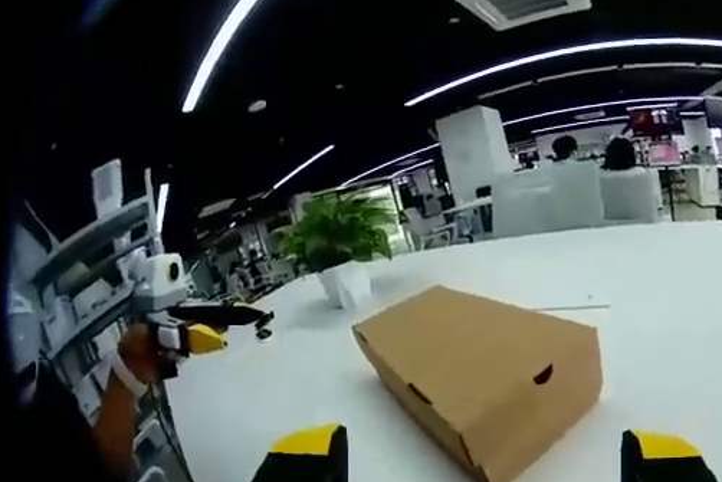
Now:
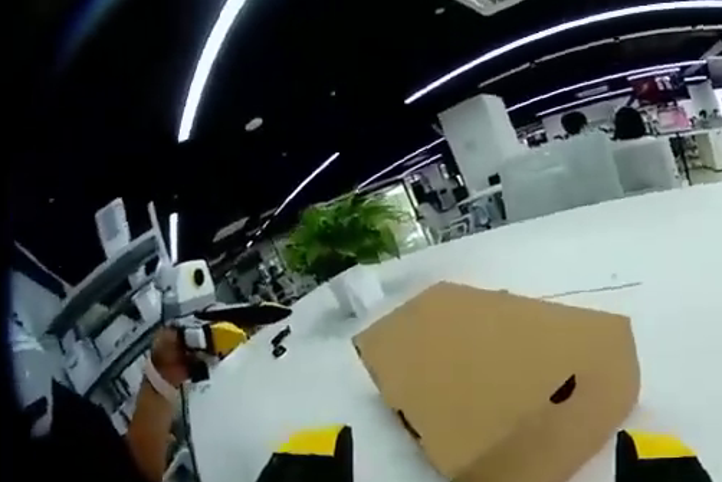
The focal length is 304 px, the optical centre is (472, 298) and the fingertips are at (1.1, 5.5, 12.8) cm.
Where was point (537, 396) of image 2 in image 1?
[522, 376]
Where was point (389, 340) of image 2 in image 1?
[392, 328]
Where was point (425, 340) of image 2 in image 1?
[427, 332]
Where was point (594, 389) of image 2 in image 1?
[565, 378]
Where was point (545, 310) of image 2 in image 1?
[530, 317]
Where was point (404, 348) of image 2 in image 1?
[409, 337]
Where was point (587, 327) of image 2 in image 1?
[561, 333]
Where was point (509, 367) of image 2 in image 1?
[501, 356]
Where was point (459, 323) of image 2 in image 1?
[457, 321]
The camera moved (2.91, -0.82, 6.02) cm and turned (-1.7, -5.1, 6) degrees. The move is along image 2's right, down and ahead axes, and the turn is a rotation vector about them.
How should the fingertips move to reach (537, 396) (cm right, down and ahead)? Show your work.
Match in image 1: (522, 376)
Lens distortion: too large to triangulate
Depth by eye ≈ 16.6 cm
Right of the camera ≈ 3.7 cm
Down from the camera ≈ 5.7 cm
Offset = (right, down, depth) - fingertips = (3.7, 5.7, 16.6) - (1.1, 5.5, 12.8) = (2.6, 0.2, 3.8) cm
Would the fingertips close on that exact spot? no
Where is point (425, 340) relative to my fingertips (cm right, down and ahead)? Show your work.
Match in image 1: (427, 332)
Lens distortion: small
Corrected for the turn = (427, 332) rotated by (1.7, 5.1, -6) degrees = (458, 326)
Parallax in x = 458 - 425 = 33 px
Pixels from centre = 458 - 472 = -14 px
Depth = (focal length × move right - pixels from centre × move ahead) / parallax = (304 × 2.91 - (-14) × 6.02) / 33 = (884.64 - (-84.28)) / 33 = 968.92 / 33 = 29.4 cm
Right of the camera ≈ -4.7 cm
Down from the camera ≈ 4.1 cm
Offset = (right, down, depth) - fingertips = (-4.7, 4.1, 29.4) - (1.1, 5.5, 12.8) = (-5.8, -1.4, 16.6) cm
Would the fingertips close on that exact spot? no
